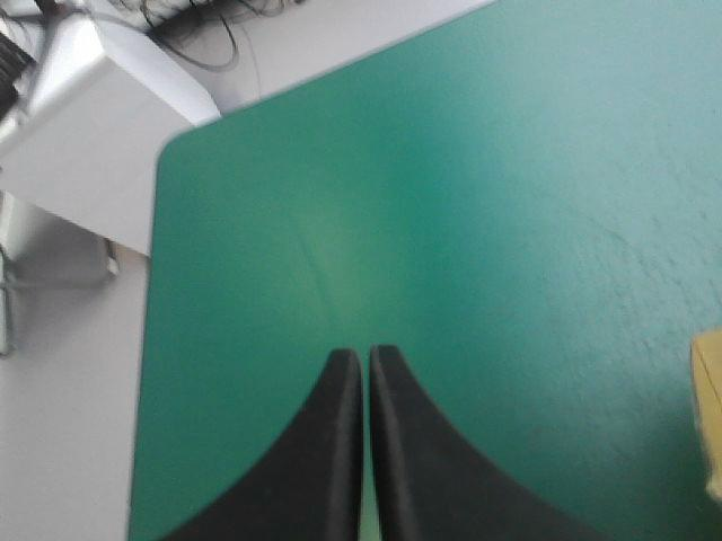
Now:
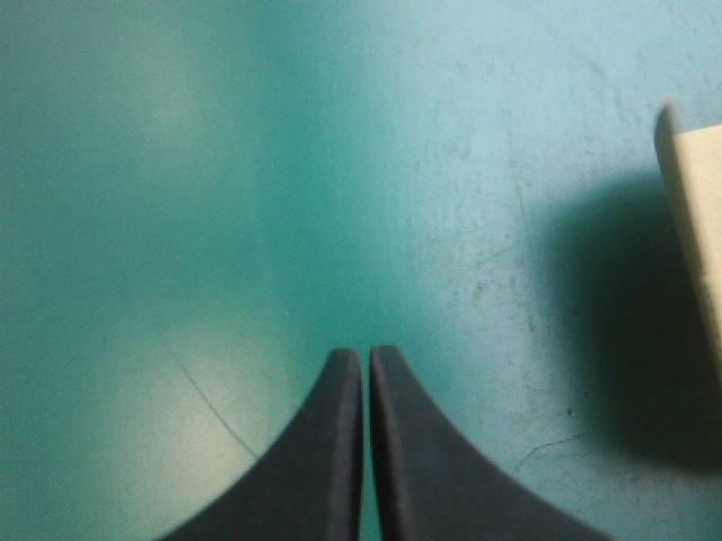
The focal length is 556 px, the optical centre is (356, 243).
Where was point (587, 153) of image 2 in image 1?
[612, 303]
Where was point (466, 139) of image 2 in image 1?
[504, 299]
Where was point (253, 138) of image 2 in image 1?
[336, 314]
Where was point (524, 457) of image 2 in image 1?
out of view
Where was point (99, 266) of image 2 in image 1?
[228, 424]
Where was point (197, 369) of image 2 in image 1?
hidden
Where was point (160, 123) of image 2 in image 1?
[272, 309]
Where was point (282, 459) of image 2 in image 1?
on the gripper
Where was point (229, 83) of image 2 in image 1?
[319, 275]
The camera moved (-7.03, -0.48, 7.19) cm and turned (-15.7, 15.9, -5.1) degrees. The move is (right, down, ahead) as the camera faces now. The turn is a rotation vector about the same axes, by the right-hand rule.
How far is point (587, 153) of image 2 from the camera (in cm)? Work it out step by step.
In image 1: (612, 303)
Lens distortion: small
With the camera's turn undone = (612, 303) rotated by (15.7, -15.9, 5.1) degrees = (443, 164)
Disparity in x = 443 − 587 = -144 px
Pixels from centre = 443 − 356 = 87 px
Depth = (focal length × move right − pixels from centre × move ahead) / disparity = (556 × (-7.03) − 87 × 7.19) / (-144) = (-3908.68 − 625.53) / (-144) = -4534.21 / (-144) = 31.5 cm
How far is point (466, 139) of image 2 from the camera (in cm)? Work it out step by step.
In image 1: (504, 299)
Lens distortion: small
With the camera's turn undone = (504, 299) rotated by (15.7, -15.9, 5.1) degrees = (348, 151)
Disparity in x = 348 − 466 = -118 px
Pixels from centre = 348 − 356 = -8 px
Depth = (focal length × move right − pixels from centre × move ahead) / disparity = (556 × (-7.03) − (-8) × 7.19) / (-118) = (-3908.68 − (-57.52)) / (-118) = -3851.16 / (-118) = 32.6 cm
